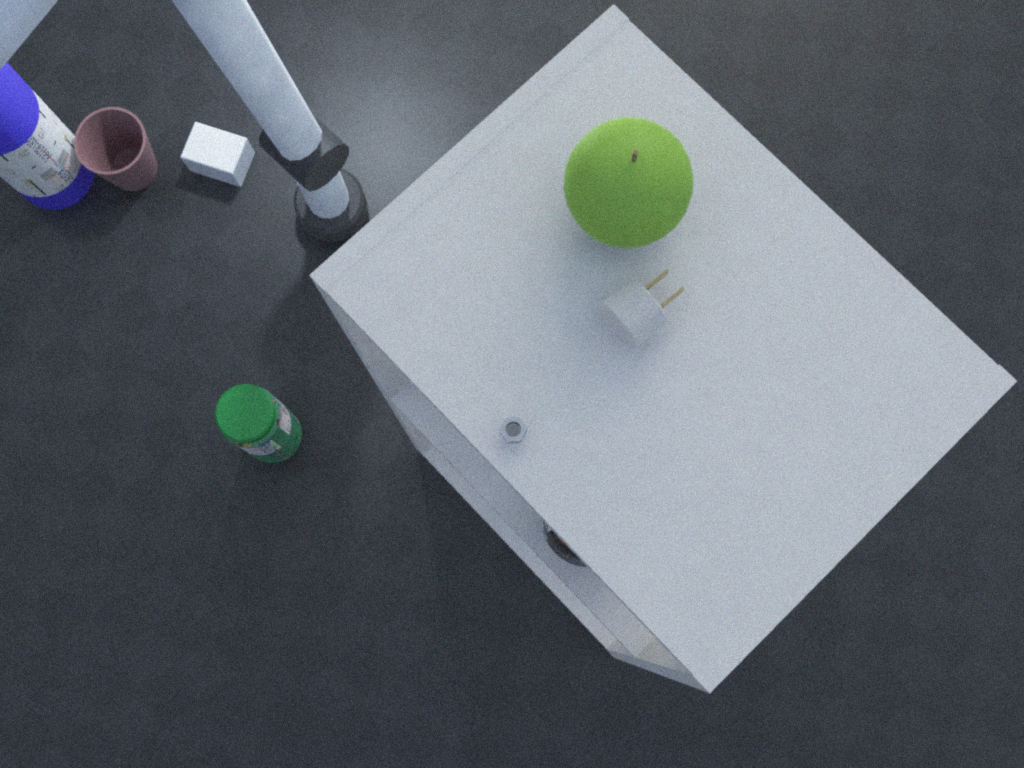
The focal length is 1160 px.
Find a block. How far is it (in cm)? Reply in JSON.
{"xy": [218, 154], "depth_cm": 129.3}
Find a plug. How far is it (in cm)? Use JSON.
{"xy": [636, 311], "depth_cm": 60.5}
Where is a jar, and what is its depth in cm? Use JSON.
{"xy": [258, 423], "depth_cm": 113.0}
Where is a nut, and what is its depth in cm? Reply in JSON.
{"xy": [519, 424], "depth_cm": 61.2}
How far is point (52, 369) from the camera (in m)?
1.289
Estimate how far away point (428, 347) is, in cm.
62.8
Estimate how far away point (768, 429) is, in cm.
61.7
